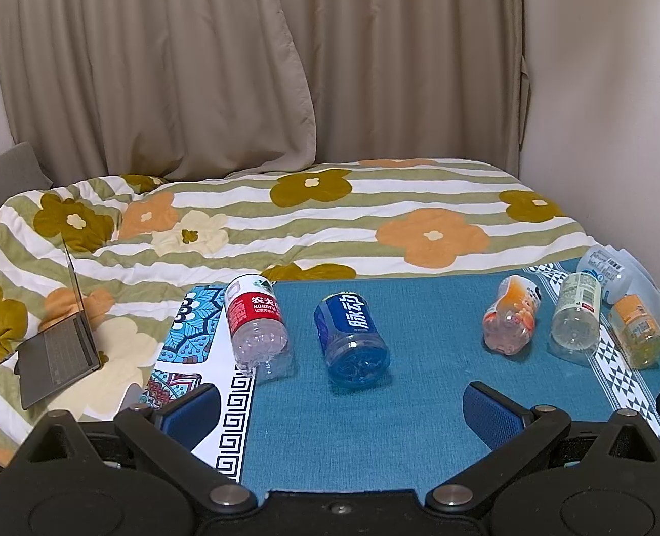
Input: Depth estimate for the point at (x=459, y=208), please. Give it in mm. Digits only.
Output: 1067
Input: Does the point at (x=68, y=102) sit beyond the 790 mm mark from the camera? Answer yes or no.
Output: Yes.
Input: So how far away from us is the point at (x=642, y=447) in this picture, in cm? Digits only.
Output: 6.4
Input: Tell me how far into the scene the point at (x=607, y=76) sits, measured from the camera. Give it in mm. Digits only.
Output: 814
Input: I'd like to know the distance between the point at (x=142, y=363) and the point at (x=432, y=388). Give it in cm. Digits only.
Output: 56.3
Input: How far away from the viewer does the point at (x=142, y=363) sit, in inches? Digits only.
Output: 26.0
